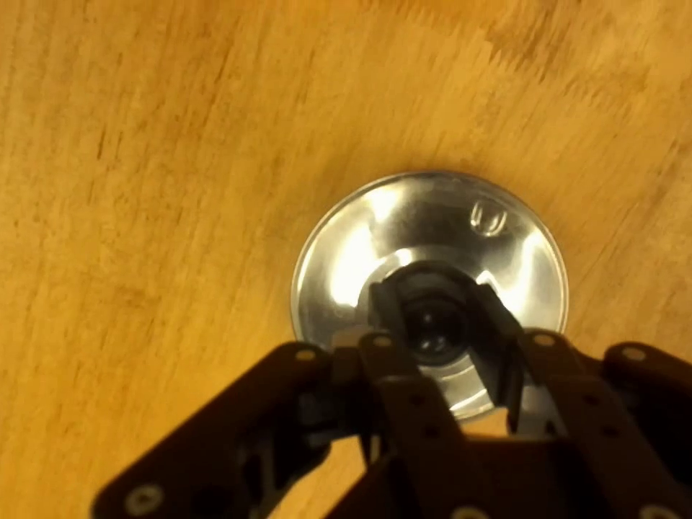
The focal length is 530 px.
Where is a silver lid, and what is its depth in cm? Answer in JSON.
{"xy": [423, 215], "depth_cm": 18.3}
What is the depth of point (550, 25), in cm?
17.7
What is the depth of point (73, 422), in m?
0.23
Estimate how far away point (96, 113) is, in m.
0.19
